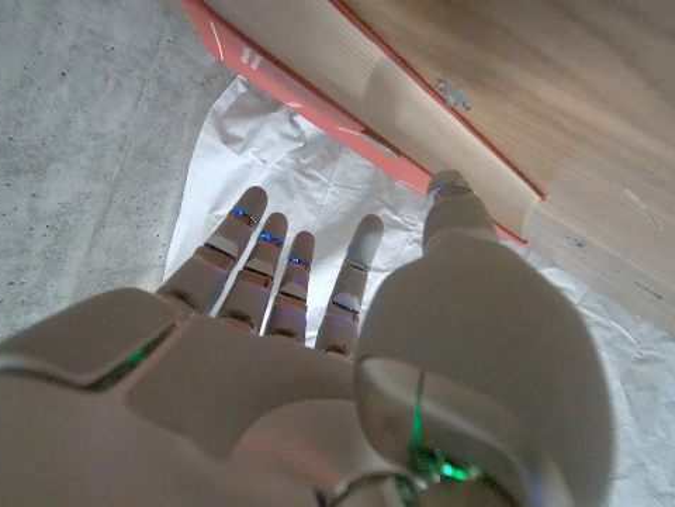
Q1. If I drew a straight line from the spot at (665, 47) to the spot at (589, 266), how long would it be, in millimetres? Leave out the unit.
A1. 397

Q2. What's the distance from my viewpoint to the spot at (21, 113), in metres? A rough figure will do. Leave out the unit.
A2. 0.42

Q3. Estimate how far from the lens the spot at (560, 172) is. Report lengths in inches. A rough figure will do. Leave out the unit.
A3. 7

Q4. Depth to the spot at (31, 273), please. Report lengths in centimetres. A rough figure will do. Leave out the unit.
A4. 55

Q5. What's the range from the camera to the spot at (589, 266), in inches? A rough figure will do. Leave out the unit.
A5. 15

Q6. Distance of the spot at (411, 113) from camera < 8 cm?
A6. No

